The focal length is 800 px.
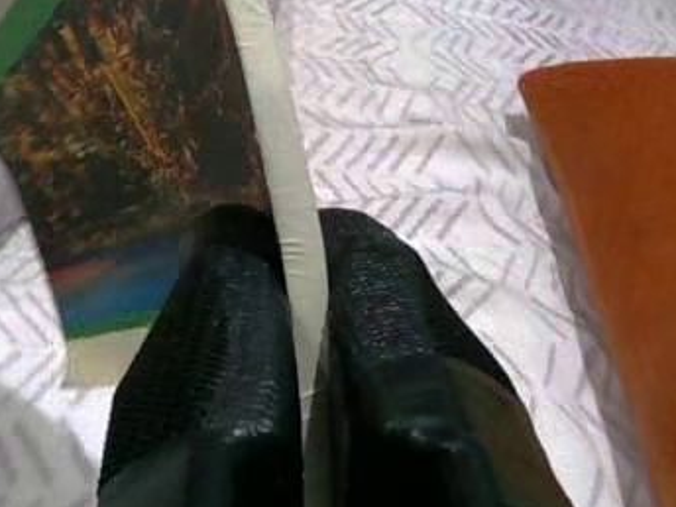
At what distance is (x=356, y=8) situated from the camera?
675 millimetres

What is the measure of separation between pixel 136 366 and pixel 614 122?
0.485 m

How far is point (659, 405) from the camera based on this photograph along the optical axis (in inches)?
15.23

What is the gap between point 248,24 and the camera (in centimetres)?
7.0

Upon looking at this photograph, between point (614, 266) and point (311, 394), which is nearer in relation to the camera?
point (311, 394)

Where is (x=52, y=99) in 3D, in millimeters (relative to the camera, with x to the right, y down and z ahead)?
(-56, -30, 148)

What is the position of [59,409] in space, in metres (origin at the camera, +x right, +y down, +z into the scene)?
(-0.124, 0.070, 0.350)

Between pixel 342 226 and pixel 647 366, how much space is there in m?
0.354

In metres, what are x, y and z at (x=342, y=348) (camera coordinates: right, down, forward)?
(0.000, 0.008, 0.070)

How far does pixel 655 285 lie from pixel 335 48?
315mm

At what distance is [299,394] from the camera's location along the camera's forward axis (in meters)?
0.068

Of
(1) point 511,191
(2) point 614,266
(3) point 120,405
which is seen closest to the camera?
(3) point 120,405

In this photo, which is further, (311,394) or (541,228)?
(541,228)

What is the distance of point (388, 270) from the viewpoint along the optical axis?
0.076 metres

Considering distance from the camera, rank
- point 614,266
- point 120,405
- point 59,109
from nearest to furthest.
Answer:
point 120,405
point 59,109
point 614,266

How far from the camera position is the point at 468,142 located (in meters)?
0.570

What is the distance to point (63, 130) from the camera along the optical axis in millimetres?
150

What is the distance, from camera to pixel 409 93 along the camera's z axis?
602mm

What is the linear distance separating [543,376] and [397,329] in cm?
38.0

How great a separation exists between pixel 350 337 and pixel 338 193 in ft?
1.421

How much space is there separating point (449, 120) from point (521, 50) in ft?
0.493

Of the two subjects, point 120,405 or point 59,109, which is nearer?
point 120,405

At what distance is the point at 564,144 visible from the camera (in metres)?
0.520
